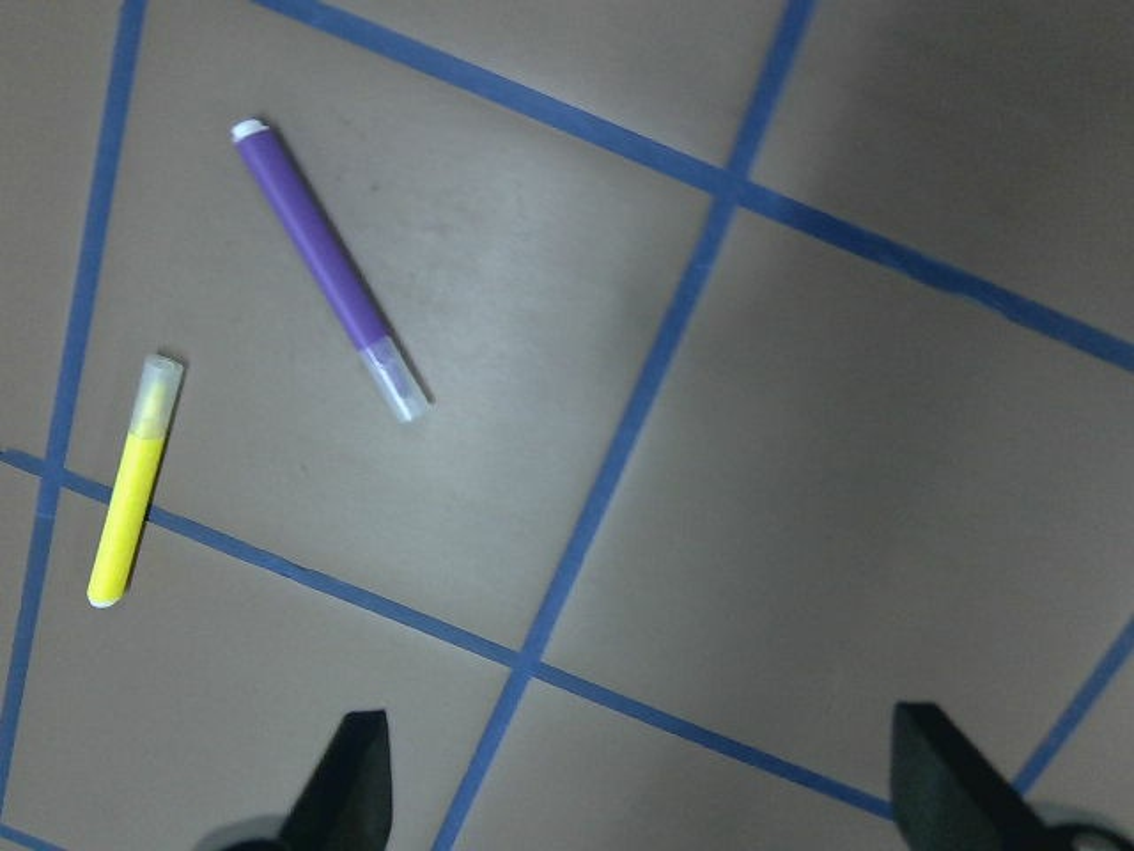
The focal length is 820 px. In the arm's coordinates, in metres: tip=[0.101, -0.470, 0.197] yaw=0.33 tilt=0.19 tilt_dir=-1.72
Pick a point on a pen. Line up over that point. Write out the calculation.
Pen: at (257, 142)
Where the gripper would land: (645, 428)
Error right in the picture ~ -0.151 m
Error up in the picture ~ 0.120 m
Picture right, in the arm's axes = (cos(yaw), sin(yaw)) = (cos(0.33), sin(0.33)) = (0.946, 0.324)
Picture up, in the arm's axes = (-sin(yaw), cos(yaw)) = (-0.324, 0.946)
Move = error right * picture right + error up * picture up = -0.151 * (0.946, 0.324) + 0.120 * (-0.324, 0.946) = (-0.182, 0.065) m
Goal = tip + move = (0.101, -0.470) + (-0.182, 0.065) = (-0.081, -0.405) m
Length of the move = sqrt((-0.182)**2 + 0.065**2) = 0.193 m
Lined up before the move (within 0.02 m)? 0.193 >= 0.02, so no
